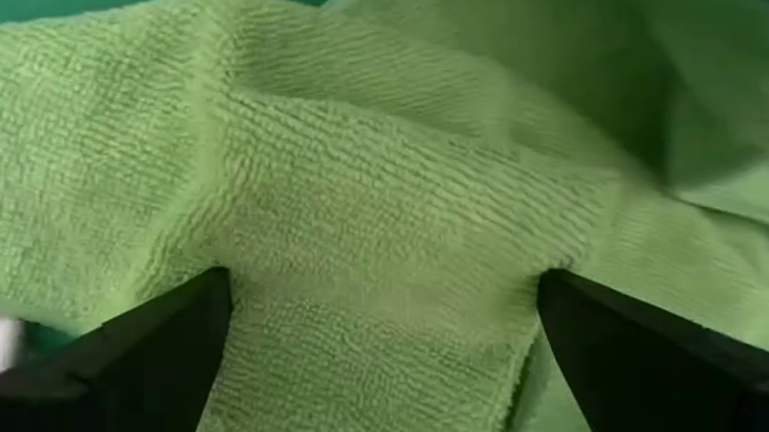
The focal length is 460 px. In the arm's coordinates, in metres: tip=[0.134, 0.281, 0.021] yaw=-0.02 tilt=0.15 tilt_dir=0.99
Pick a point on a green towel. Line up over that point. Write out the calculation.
Green towel: at (482, 126)
Where the gripper would land: (391, 290)
Error right in the image ≈ 0.023 m
Error up in the image ≈ 0.038 m
Image right, in the arm's axes = (cos(yaw), sin(yaw)) = (cos(-0.02), sin(-0.02)) = (1.000, -0.020)
Image up, in the arm's axes = (-sin(yaw), cos(yaw)) = (0.020, 1.000)
Move = error right * image right + error up * image up = 0.023 * (1.000, -0.020) + 0.038 * (0.020, 1.000) = (0.024, 0.038) m
New position = tip + move = (0.134, 0.281) + (0.024, 0.038) = (0.158, 0.319) m
Length of the move = sqrt(0.024^2 + 0.038^2) = 0.045 m
Lined up already (within 0.02 m)? 0.045 >= 0.02, so no
